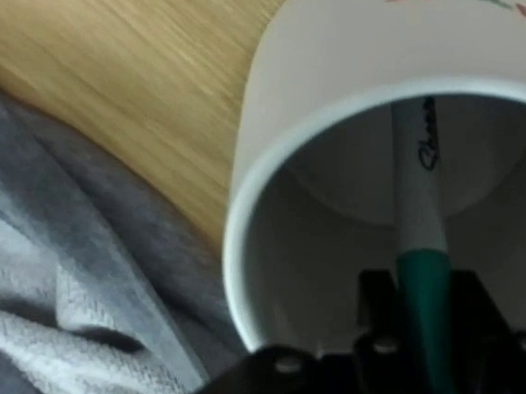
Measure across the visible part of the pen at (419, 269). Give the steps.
True size ~ 1.2 cm
Endpoints: (396, 272), (450, 266)
Size in pixels = sqrt((450 - 396)**2 + (272 - 266)**2) = 54 px
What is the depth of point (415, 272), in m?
0.156
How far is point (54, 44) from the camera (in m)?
0.212
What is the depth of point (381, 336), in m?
0.131
